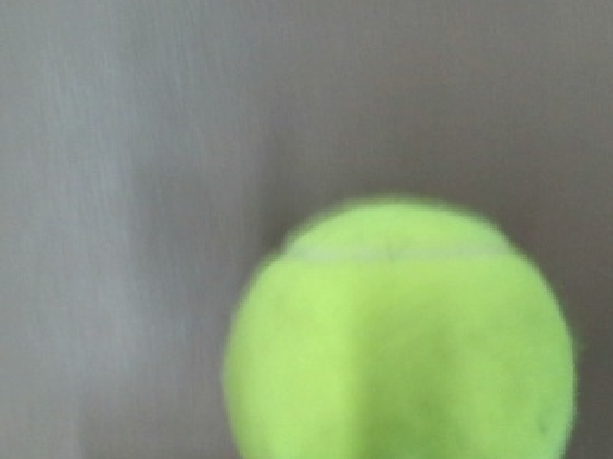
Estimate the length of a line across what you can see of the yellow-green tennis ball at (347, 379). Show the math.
Physical size ≈ 6.6 cm
Opposite edges: (223, 379), (574, 379)
Size in pixels = 574 − 223 = 351 px
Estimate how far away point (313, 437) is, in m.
0.115
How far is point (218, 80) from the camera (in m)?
0.150
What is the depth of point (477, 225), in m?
0.134
